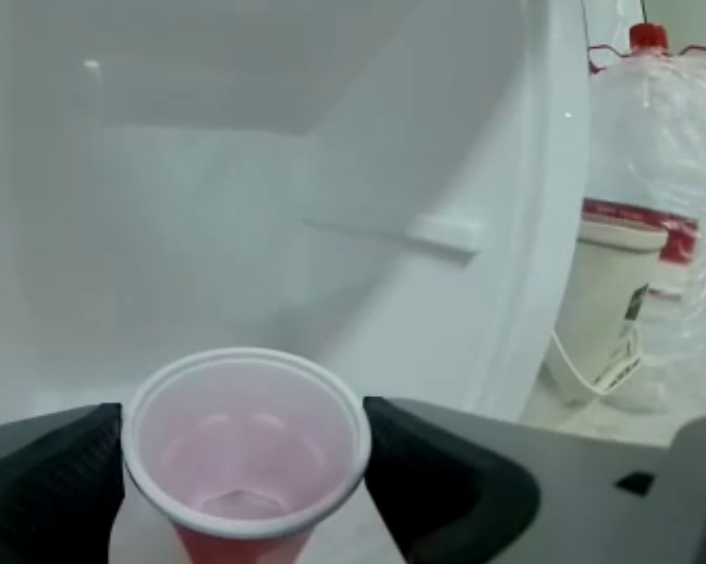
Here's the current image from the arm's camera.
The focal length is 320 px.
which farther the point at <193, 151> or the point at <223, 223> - The point at <223, 223>.
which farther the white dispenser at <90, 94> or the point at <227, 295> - The point at <227, 295>.
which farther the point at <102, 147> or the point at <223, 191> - The point at <223, 191>.
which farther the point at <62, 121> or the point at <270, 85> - The point at <270, 85>.
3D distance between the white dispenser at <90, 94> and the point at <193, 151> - 7.7 centimeters.
